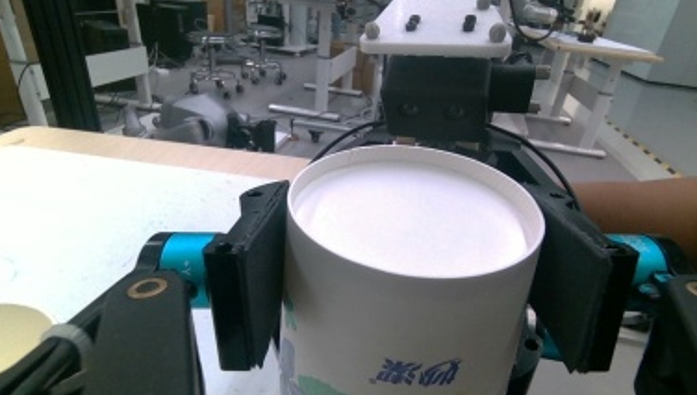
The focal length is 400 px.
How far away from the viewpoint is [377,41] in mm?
145

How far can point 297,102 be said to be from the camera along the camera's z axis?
298.7cm

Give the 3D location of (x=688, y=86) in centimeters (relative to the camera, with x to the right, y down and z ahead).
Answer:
(369.7, -121.0, 420.7)

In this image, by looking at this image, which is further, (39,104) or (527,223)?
(39,104)

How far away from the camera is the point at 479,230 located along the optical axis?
3.41 inches

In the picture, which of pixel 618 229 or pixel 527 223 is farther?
pixel 618 229

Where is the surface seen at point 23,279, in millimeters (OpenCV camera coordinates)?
(-240, 61, 304)

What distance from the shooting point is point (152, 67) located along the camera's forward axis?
307.0 cm

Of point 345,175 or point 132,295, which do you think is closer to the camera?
point 132,295

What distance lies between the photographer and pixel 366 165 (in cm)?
11.0

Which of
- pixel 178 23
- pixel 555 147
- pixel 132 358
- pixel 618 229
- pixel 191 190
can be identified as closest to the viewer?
pixel 132 358

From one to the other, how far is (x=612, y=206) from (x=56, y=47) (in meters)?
1.366

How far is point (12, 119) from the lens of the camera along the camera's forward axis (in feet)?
7.191

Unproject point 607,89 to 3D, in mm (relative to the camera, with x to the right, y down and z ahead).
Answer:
(1580, -657, 2389)

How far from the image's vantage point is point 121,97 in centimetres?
265.9

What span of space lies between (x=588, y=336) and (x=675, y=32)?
17.724 feet

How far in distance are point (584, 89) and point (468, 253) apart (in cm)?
327.9

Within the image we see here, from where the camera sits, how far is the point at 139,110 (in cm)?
244.1

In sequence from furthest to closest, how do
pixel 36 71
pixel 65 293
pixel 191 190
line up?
pixel 36 71 > pixel 191 190 > pixel 65 293

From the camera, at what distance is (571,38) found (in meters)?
2.592

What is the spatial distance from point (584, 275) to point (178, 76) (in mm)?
3694

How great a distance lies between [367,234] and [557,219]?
0.042 meters

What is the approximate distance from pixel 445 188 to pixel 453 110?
62 mm
